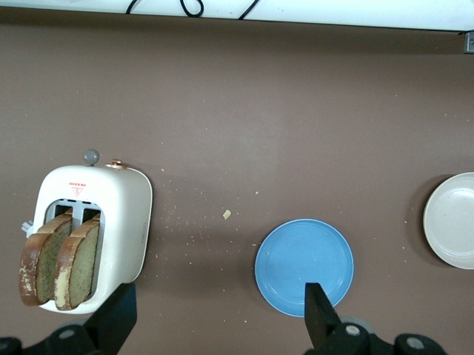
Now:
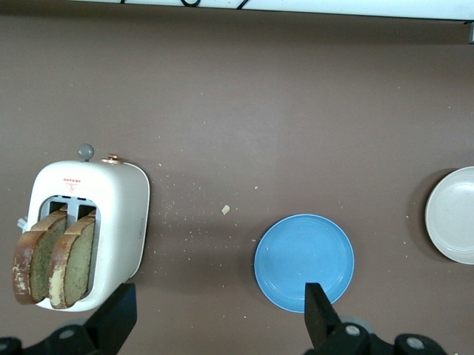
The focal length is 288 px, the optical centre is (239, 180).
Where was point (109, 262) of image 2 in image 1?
[113, 264]
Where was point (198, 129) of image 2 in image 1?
[200, 136]
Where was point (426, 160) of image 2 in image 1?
[423, 166]
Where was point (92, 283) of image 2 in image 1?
[96, 286]
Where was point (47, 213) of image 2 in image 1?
[52, 216]
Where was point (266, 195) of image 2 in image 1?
[266, 200]
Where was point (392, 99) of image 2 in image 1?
[389, 106]
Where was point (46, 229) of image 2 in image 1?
[52, 232]
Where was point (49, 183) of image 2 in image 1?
[56, 187]
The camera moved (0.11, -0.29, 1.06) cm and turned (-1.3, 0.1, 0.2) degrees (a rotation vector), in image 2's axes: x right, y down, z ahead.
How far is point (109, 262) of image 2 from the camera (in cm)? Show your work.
In image 1: (113, 264)
Lens distortion: small
Without the rotation = (113, 264) rotated by (1.3, -0.1, -0.2) degrees = (113, 257)
Parallax in y = 257 − 262 = -5 px, too small to triangulate
Depth ≈ 41.9 cm
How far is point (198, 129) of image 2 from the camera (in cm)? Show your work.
In image 1: (200, 136)
Lens distortion: small
Without the rotation = (200, 136) rotated by (1.3, -0.1, -0.2) degrees = (199, 129)
Parallax in x = 199 − 198 = 1 px, too small to triangulate
Depth ≈ 56.9 cm
